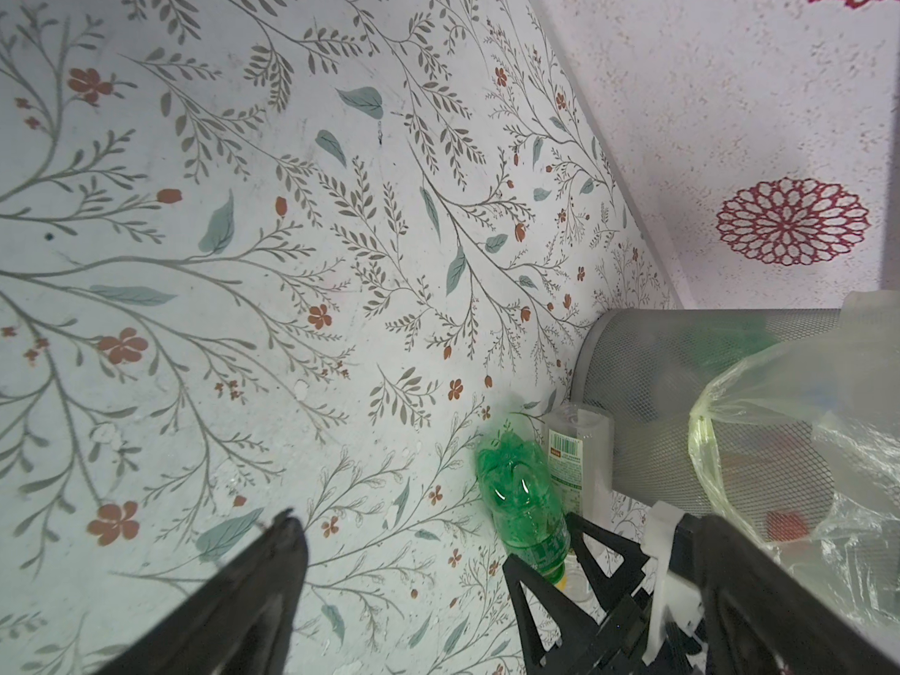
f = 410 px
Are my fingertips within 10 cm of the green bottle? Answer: no
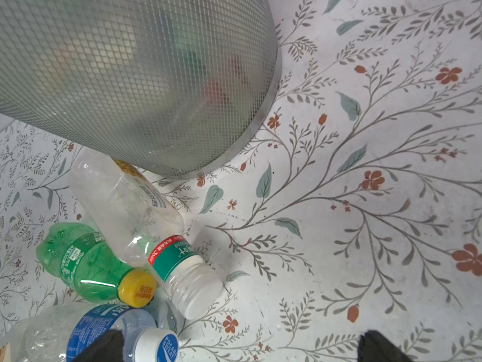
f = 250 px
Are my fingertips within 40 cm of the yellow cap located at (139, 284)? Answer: yes
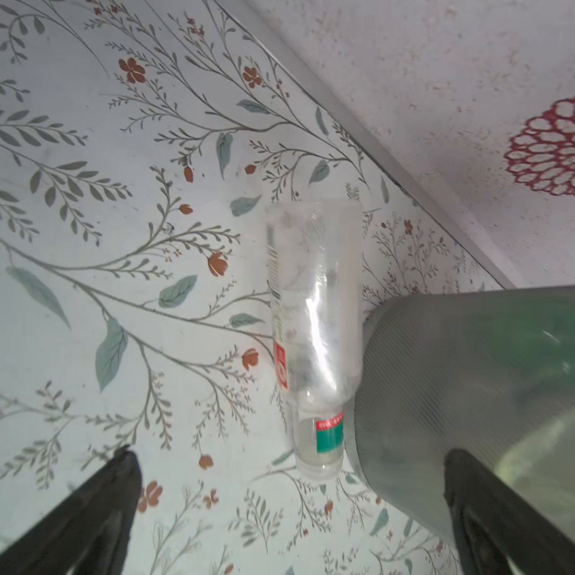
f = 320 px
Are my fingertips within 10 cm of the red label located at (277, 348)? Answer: no
